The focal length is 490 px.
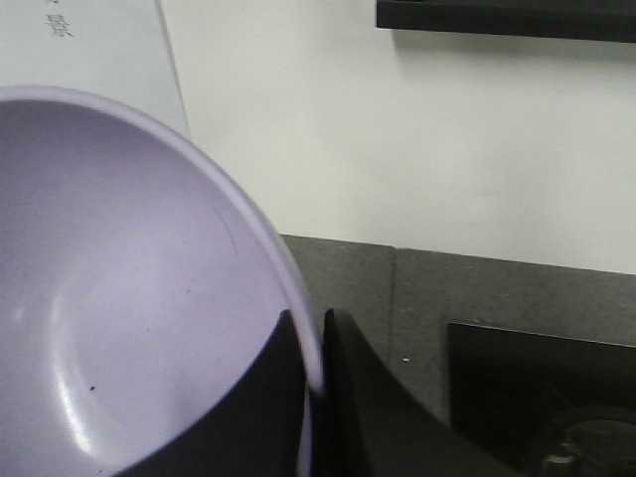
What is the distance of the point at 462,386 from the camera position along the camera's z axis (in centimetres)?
49.1

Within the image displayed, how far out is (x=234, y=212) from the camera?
136 mm

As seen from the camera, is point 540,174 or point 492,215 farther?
point 492,215

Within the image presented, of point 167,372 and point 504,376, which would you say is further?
point 504,376

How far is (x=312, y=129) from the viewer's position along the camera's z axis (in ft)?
1.733

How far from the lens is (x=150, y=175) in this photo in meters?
0.141

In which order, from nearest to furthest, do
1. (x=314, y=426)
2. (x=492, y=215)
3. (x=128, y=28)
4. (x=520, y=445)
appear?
(x=314, y=426) → (x=520, y=445) → (x=128, y=28) → (x=492, y=215)

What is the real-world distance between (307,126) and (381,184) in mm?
109

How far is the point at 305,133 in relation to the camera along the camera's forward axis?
0.533 m

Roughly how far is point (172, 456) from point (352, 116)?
1.545ft

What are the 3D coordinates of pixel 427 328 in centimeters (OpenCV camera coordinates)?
(11.6, 11.5, 54.5)

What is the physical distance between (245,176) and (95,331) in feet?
1.445

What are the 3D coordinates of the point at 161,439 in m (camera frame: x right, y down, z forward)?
(-0.051, 0.068, 0.156)

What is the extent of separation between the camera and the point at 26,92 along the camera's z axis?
0.384 ft

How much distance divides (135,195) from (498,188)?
46.7 centimetres

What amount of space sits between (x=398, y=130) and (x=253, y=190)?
197 millimetres

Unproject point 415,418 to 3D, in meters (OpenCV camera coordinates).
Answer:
(0.014, 0.029, 0.074)

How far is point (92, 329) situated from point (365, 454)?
0.128m

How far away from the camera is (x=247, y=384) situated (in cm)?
8.2

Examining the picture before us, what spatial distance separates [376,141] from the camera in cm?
52.5

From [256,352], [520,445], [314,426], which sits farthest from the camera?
[520,445]

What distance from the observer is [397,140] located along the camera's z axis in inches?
20.43
